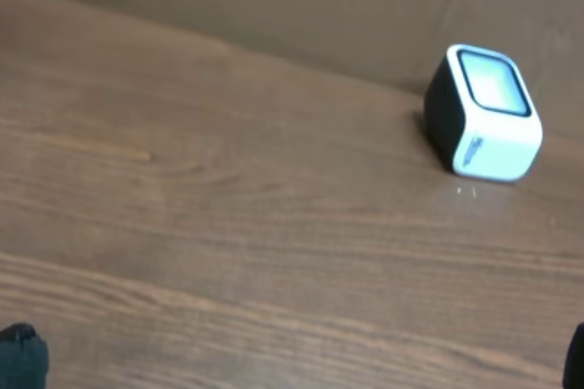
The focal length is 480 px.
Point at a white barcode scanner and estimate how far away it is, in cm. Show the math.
Position in the image: (481, 120)
Edges: (426, 102), (540, 125)
Size in the image = √((540 - 426)² + (125 - 102)²) = 116 px
True size ≈ 11.5 cm
Distance from the camera = focal length × true size / size in the image = 480 × 11.5 / 116 = 47.6 cm
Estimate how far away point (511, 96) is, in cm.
47.9
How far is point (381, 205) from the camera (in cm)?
40.0
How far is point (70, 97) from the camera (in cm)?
39.7
